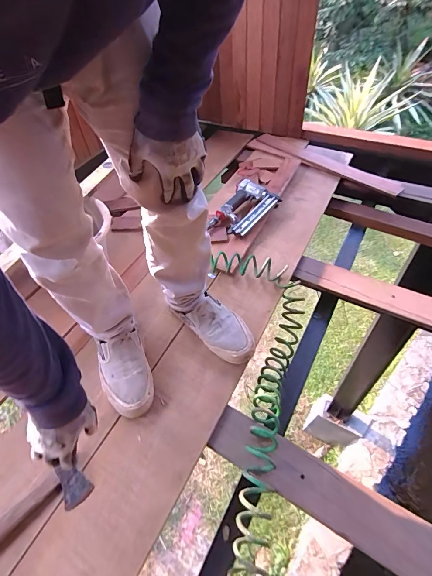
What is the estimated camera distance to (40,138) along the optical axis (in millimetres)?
408

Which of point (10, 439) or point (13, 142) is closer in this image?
point (13, 142)

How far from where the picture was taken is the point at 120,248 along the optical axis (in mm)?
1045

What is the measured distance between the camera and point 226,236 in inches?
42.05

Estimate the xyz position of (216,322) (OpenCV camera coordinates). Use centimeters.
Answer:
(-0.1, 7.9, 78.8)

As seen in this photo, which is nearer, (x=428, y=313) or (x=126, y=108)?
(x=126, y=108)

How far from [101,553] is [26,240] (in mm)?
548

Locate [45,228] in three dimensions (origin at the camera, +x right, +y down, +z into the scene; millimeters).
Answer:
(-238, -84, 429)

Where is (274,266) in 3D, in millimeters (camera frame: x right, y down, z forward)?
(169, -67, 944)

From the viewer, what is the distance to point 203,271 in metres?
0.752

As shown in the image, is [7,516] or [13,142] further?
[7,516]

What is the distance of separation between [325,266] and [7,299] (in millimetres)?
835

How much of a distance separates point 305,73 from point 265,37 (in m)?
0.227

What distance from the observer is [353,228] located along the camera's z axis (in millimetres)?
1196

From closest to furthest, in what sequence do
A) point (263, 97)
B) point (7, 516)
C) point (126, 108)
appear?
point (126, 108), point (7, 516), point (263, 97)

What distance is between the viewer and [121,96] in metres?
0.435

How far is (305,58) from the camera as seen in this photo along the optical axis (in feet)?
3.841

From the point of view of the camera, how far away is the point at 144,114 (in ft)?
1.350

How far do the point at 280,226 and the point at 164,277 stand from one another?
50.6 cm

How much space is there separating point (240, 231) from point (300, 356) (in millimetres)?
409

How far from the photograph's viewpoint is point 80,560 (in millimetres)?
582

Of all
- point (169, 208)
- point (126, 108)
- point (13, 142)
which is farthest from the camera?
point (169, 208)

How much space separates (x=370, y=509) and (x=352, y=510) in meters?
0.034
